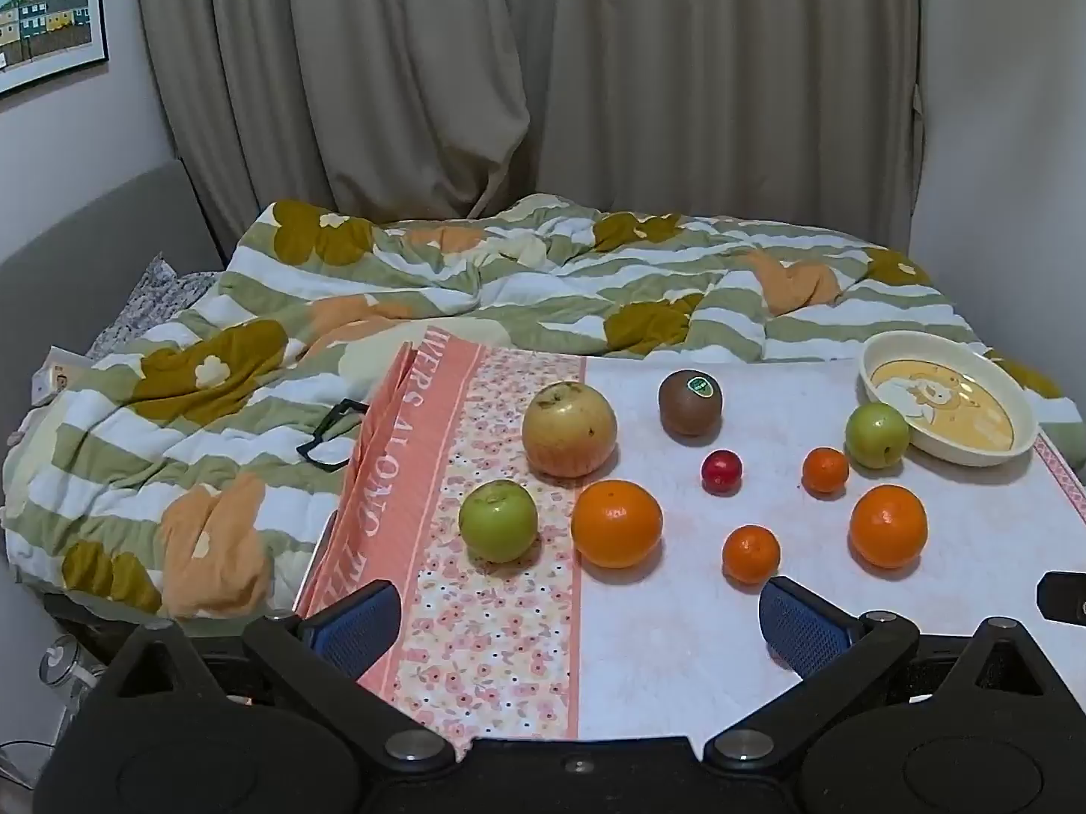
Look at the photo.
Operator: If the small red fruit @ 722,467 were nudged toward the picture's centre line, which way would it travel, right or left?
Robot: Left
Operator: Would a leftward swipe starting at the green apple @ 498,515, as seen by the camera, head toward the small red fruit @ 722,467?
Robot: No
